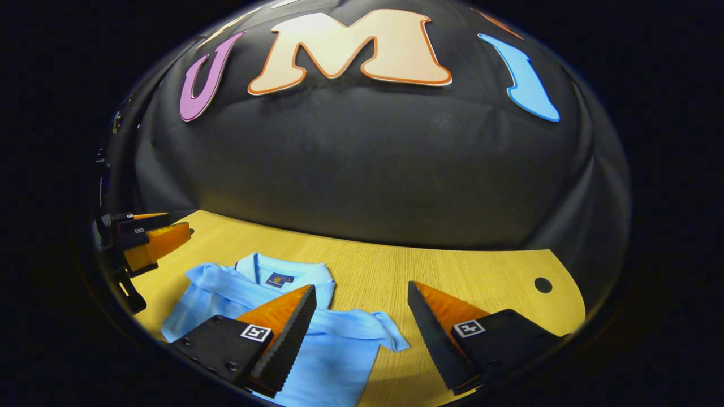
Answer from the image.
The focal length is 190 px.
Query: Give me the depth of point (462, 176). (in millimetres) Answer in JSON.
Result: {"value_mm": 268}
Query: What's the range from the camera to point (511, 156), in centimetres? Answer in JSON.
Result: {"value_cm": 23.2}
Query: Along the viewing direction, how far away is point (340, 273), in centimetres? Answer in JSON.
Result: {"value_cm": 27.8}
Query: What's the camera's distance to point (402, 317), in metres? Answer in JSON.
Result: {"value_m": 0.195}
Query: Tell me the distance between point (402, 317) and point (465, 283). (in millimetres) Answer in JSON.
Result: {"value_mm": 132}
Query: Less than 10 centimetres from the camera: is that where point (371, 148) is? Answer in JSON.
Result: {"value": false}
